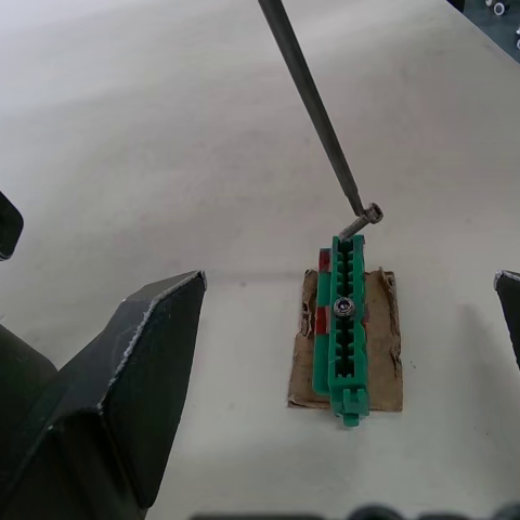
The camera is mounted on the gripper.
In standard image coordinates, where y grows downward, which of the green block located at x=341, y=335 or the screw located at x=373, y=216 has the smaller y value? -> the screw
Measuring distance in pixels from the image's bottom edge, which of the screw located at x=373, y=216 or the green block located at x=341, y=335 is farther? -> the screw
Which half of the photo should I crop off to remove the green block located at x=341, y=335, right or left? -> right
